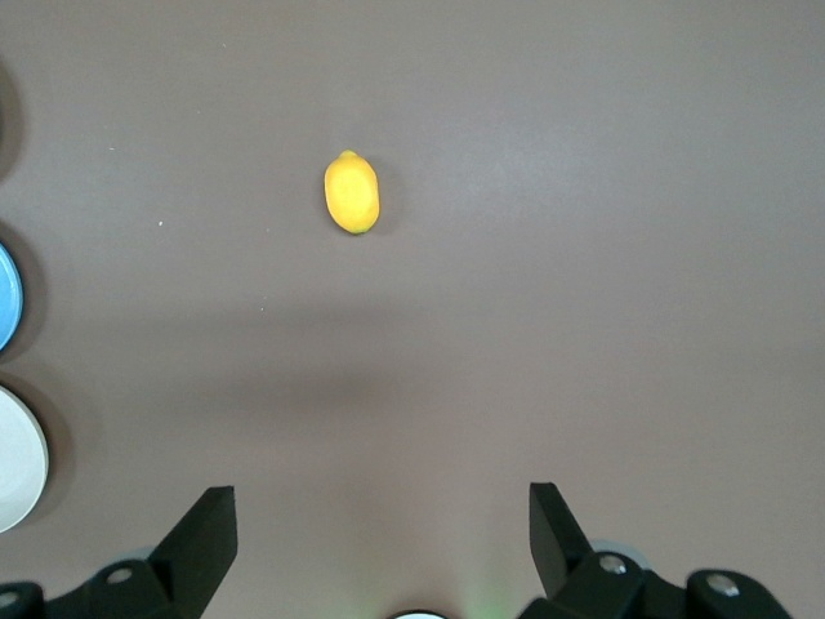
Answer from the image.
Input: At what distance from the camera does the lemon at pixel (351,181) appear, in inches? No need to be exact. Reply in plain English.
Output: Seen from the camera, the lemon at pixel (351,181) lies at a depth of 21 in.
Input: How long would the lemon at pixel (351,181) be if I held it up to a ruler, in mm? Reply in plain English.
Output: Measured along its longest side, the lemon at pixel (351,181) is about 93 mm.
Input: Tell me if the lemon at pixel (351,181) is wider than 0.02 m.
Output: Yes.
